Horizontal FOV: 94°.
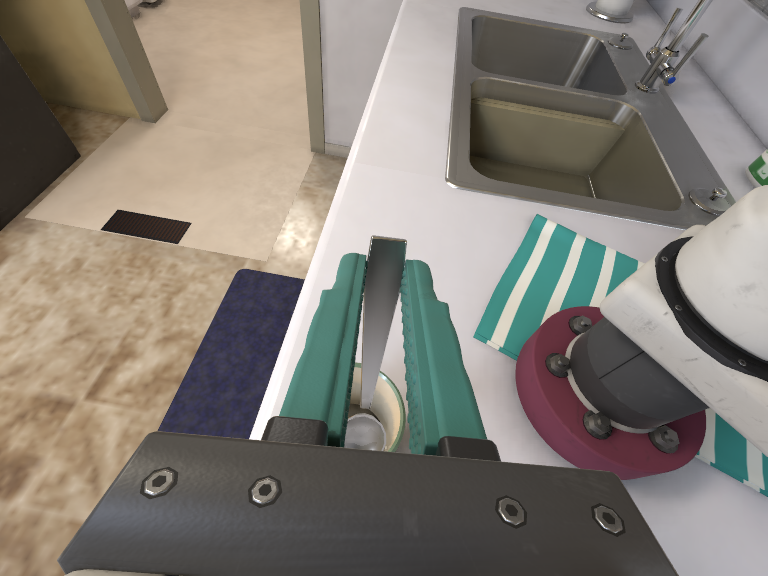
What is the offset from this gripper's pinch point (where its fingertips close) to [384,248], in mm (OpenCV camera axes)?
(0, -10, -9)

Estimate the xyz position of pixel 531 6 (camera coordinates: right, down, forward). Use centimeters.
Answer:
(45.7, -87.3, 111.2)

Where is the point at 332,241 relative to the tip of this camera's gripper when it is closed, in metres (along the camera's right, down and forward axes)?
(-0.069, -0.055, 0.314)

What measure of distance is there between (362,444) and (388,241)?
134 millimetres

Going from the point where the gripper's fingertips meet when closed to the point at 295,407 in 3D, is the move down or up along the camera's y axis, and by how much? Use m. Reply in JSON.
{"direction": "down", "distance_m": 0.034}

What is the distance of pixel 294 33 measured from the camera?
9.569 feet

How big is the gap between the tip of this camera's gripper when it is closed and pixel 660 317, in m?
0.195

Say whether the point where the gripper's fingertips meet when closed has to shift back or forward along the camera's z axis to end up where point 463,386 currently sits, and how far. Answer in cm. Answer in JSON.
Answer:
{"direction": "back", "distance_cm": 7.6}

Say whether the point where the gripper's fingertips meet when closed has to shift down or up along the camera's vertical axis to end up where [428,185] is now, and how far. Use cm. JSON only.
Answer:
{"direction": "up", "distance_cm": 15.6}

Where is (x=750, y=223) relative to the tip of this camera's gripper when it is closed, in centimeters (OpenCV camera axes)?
(20.4, -2.9, 3.1)

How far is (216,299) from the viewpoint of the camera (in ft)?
4.750

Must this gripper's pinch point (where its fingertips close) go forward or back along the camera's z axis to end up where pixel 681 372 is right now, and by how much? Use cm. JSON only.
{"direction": "forward", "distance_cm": 7.1}

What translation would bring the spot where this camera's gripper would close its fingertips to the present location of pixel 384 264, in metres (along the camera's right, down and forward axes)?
(0.000, -0.004, -0.005)

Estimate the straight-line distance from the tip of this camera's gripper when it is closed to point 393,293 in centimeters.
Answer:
1.1

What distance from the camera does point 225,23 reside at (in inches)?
113.97

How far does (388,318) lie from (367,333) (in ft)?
0.046

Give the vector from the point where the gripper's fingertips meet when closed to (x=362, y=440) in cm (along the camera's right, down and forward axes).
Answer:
(-1.3, 10.1, 5.2)

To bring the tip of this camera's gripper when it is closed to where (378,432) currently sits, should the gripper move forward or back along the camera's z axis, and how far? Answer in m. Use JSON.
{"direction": "forward", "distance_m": 0.046}

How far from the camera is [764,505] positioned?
34.6 centimetres
